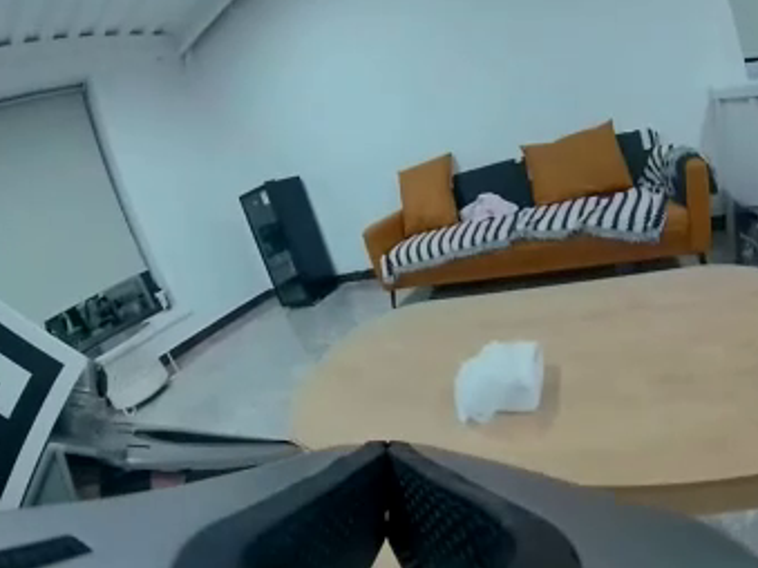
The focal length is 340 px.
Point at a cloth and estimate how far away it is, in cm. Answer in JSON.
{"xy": [499, 376], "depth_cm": 40.1}
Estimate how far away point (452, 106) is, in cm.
195.0
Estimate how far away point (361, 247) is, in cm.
273.7
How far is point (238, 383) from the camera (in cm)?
181.0
